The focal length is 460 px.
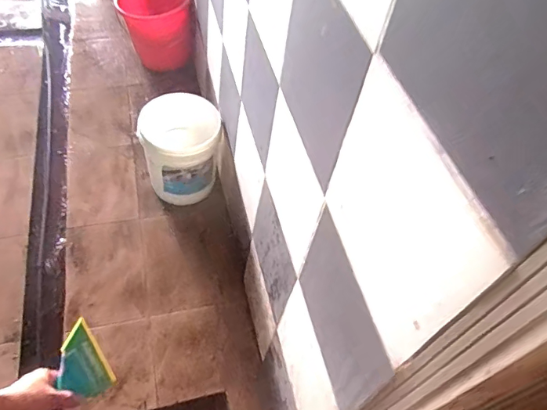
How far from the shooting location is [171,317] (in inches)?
64.40

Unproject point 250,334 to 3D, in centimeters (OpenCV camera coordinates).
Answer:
(-7.9, 43.5, 157.2)

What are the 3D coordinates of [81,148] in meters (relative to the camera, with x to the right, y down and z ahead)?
(-0.918, -0.272, 2.155)

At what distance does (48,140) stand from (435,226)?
2.15 meters

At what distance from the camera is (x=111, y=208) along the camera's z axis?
191.8 cm

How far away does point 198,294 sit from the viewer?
1.69 meters

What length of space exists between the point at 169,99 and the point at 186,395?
43.66 inches

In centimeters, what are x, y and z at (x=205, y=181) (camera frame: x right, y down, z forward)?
(-27.6, -9.4, 185.6)

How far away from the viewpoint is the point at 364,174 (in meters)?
0.69

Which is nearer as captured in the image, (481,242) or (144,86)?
(481,242)

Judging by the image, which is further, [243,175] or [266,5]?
[243,175]

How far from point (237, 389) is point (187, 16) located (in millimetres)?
1751

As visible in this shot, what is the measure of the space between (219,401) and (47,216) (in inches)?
40.19

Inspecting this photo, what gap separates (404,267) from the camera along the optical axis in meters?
0.68

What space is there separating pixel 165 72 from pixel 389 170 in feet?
6.48

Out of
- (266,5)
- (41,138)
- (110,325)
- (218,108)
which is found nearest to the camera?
(266,5)

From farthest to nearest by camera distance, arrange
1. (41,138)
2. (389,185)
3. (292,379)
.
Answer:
(41,138), (292,379), (389,185)

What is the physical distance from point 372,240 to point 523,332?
1.045 ft

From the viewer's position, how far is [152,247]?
184.2 centimetres

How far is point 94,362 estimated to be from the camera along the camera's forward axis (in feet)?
2.32

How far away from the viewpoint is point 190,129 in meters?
2.00

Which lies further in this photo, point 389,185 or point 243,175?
point 243,175

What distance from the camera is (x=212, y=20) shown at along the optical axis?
1868mm
